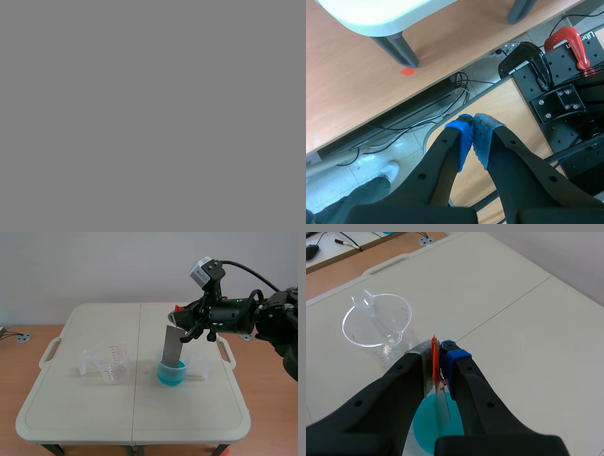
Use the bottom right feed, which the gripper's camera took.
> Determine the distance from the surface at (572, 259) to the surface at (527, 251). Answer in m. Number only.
0.145
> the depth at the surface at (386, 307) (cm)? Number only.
28.7
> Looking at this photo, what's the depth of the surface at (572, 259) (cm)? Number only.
48.9
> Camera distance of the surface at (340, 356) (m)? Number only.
0.318
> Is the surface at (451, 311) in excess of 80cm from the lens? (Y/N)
N
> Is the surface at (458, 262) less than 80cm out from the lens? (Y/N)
Y
